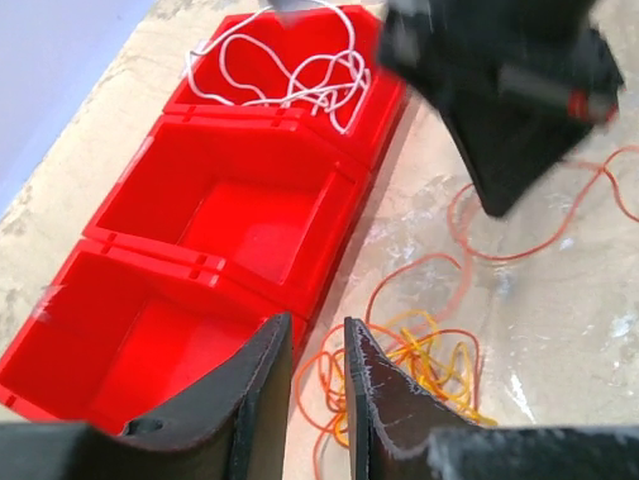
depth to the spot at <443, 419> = 3in
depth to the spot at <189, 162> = 17in
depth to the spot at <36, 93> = 25in
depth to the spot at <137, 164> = 15in
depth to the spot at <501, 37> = 7in
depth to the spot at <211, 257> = 12in
